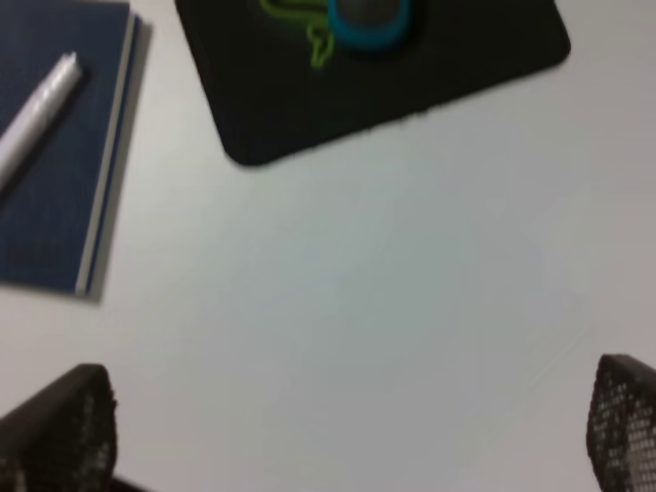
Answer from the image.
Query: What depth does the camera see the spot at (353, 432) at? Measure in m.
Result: about 0.407 meters
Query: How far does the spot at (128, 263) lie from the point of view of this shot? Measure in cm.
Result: about 43.7 centimeters
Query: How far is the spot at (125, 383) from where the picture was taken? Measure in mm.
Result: about 425 millimeters
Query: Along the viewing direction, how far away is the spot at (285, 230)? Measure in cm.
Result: about 43.0 centimeters
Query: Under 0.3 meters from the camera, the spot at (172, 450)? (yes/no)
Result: no
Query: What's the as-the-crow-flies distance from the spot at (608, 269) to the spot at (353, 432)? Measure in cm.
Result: about 19.6 centimeters
